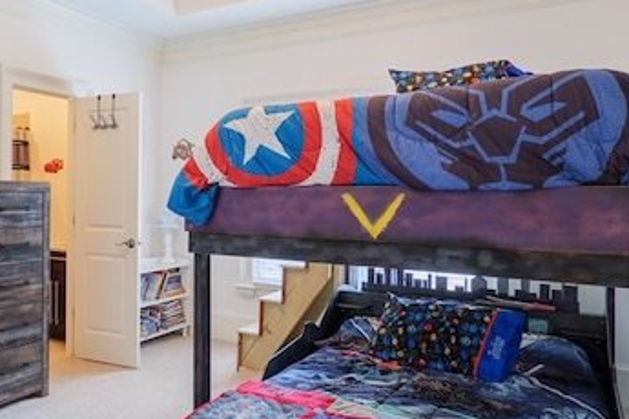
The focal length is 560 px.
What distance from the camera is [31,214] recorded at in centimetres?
329

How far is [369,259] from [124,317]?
2734 millimetres

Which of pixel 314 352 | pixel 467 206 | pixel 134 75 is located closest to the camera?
pixel 467 206

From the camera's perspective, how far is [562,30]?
3.91 m

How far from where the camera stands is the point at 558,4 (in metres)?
3.91

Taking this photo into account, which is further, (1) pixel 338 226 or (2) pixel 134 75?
(2) pixel 134 75

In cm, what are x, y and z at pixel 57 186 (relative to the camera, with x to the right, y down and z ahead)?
(-254, -22, 517)

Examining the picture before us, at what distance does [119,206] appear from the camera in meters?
4.01

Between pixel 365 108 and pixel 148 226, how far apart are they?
11.9 feet

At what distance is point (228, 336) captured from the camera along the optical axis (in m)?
4.83

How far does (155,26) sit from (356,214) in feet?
11.5

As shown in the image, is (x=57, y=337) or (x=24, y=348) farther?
(x=57, y=337)

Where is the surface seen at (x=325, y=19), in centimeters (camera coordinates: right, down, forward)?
(7, -151, 447)

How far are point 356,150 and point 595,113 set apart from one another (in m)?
0.62

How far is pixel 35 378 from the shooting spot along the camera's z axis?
3307 millimetres

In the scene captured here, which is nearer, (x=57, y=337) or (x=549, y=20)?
(x=549, y=20)

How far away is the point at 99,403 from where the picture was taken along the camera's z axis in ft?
10.8

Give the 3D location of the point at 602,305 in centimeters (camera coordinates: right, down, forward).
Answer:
(175, 59, 383)

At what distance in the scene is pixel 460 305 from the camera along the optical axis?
319cm

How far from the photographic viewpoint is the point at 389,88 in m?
4.29

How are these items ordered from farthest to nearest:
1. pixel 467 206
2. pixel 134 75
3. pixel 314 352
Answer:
pixel 134 75
pixel 314 352
pixel 467 206

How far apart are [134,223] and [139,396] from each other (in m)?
1.22

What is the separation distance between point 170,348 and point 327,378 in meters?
2.39
